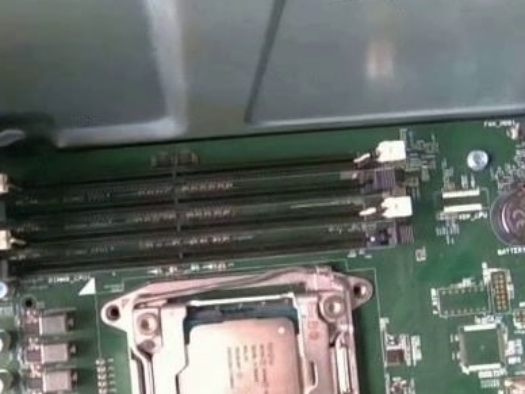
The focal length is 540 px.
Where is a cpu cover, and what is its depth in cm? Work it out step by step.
Position in the image: (336, 371)
Endpoints: (132, 385), (355, 362)
Size in pixels = √((355 - 132)² + (385 - 362)²) = 224 px
Physical size ≈ 8.3 cm
Depth = focal length × physical size / size in pixels = 540 × 8.3 / 224 = 20.0 cm
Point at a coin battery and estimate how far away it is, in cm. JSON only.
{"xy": [521, 214], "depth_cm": 20.3}
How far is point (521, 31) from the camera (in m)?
0.137
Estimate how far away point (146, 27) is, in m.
0.123
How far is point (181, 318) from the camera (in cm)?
19.6
